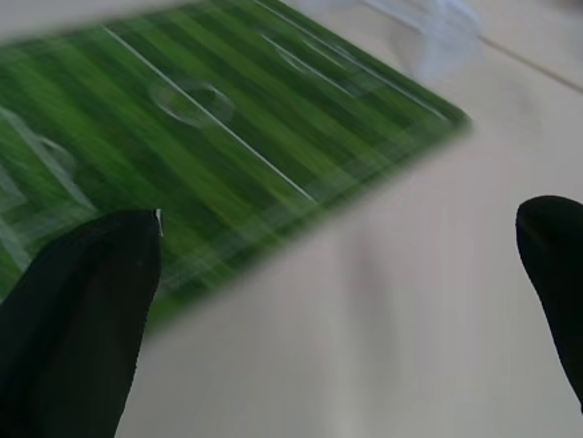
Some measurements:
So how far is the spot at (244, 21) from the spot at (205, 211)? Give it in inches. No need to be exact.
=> 7
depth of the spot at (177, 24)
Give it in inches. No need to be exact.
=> 13
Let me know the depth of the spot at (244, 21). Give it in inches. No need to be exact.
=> 13
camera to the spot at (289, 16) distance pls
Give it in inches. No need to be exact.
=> 14
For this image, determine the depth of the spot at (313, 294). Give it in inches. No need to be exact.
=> 8
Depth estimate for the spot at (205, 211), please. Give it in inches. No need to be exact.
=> 9
